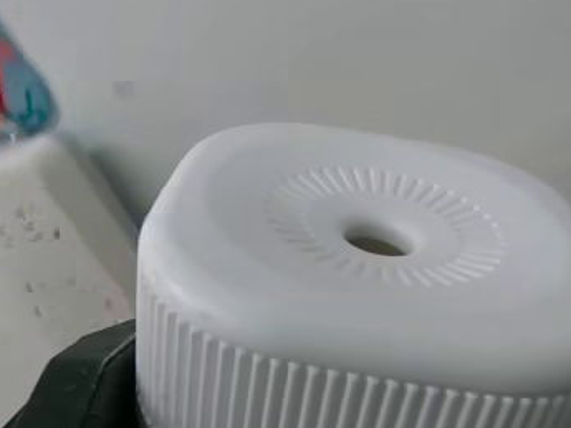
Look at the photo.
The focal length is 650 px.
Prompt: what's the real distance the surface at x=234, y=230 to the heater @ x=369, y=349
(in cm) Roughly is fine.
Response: 2 centimetres

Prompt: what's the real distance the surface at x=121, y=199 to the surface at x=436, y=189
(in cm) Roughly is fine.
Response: 26 centimetres

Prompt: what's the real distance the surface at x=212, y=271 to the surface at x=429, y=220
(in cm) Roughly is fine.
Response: 3 centimetres

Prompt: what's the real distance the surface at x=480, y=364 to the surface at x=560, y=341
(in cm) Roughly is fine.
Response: 1 centimetre

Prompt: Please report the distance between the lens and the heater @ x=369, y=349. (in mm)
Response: 59 millimetres

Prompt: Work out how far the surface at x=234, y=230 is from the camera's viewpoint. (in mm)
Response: 72 millimetres

